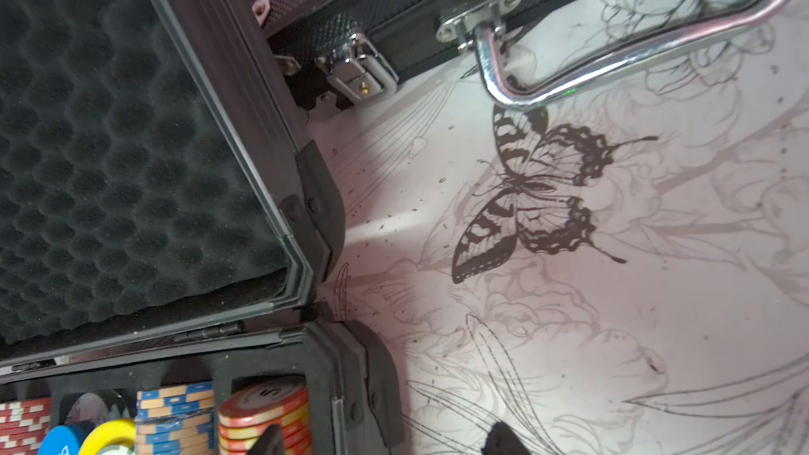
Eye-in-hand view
Current distance from fingertips to the handle at x=653, y=49? Answer in a sentence.
The gap between the jaw tips and the handle at x=653, y=49 is about 15.7 centimetres.
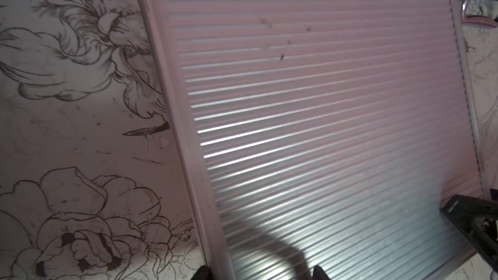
Current distance from fingertips to the chrome handle at x=476, y=20? Answer in a sentence.
The gap between the jaw tips and the chrome handle at x=476, y=20 is about 37.3 centimetres.
